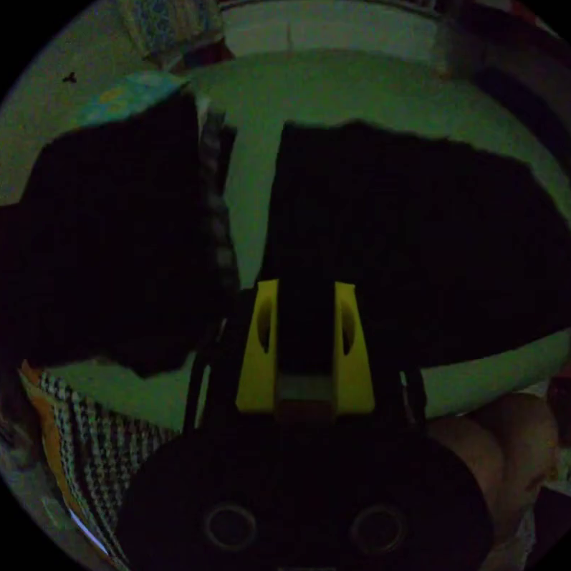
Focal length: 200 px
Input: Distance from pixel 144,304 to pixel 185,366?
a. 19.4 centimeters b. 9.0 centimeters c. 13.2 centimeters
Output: c. 13.2 centimeters
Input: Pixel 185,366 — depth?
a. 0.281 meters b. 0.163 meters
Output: a. 0.281 meters
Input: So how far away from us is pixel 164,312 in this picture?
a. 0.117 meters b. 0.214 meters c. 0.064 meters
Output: b. 0.214 meters
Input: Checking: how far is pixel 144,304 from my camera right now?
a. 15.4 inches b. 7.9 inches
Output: b. 7.9 inches
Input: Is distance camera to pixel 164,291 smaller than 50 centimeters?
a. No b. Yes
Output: b. Yes
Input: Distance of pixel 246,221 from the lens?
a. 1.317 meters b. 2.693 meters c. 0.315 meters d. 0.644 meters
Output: c. 0.315 meters
